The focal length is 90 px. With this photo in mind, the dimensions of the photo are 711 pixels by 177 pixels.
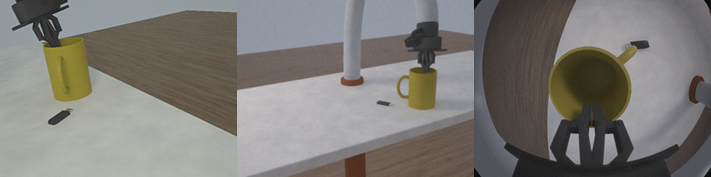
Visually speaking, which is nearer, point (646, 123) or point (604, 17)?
point (604, 17)

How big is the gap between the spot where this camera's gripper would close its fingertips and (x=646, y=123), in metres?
0.19

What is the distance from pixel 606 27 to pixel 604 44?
40 mm

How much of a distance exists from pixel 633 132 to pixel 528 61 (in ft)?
4.40

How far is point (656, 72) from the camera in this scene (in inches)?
6.42

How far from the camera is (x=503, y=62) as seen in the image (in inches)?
41.37

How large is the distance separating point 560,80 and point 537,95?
1.20 m

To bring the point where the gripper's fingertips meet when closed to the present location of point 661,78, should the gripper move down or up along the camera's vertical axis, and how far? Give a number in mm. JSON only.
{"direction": "up", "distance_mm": 44}

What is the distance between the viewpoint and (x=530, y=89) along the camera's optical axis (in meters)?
1.05

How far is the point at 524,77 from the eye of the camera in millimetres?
1022

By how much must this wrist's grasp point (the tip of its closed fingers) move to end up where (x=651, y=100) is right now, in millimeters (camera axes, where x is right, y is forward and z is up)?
(143, 85, -8)

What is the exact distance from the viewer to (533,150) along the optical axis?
5.237 feet

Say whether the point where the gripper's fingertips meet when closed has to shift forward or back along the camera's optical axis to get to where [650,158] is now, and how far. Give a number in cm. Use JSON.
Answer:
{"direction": "back", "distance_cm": 6.2}

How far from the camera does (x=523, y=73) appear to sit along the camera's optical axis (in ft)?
3.31

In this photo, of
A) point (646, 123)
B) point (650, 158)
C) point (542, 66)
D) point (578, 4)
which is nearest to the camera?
point (650, 158)

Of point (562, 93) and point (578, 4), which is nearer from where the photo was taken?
point (562, 93)

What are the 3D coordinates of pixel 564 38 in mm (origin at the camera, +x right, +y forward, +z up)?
(-65, 175, 118)

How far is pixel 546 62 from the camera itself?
915mm

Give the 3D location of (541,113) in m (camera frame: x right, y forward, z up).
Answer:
(-0.753, 1.120, -0.365)

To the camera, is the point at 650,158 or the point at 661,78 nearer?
the point at 650,158

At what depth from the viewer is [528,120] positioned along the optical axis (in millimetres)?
1250

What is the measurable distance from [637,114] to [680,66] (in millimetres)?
179

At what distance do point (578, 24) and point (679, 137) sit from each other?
512 millimetres

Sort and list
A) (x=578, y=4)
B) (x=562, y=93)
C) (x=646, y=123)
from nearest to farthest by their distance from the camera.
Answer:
(x=562, y=93) < (x=578, y=4) < (x=646, y=123)

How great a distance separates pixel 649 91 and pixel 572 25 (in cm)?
23.4

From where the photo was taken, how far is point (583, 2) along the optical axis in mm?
144

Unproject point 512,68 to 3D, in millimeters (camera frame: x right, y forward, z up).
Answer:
(-1340, 1031, 338)
